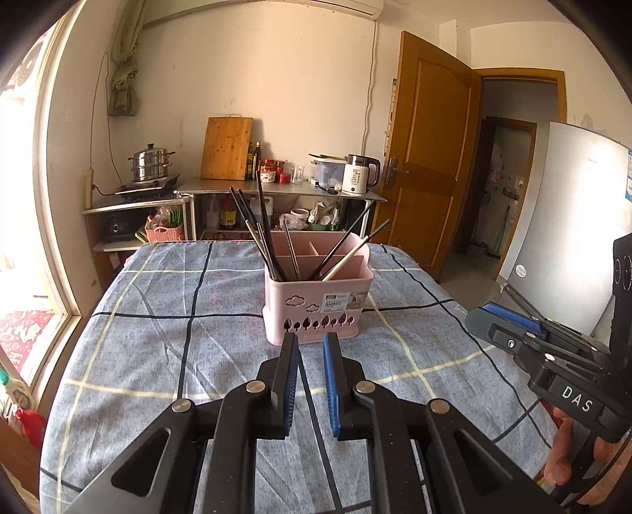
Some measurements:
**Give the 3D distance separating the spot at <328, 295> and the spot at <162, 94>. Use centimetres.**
180.3 cm

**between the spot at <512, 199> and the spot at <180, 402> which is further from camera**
The spot at <512, 199>

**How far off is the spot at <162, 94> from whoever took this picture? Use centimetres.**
105.8 cm

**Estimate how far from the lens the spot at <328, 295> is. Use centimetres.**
32.7 cm

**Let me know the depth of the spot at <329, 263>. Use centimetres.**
35.4 cm

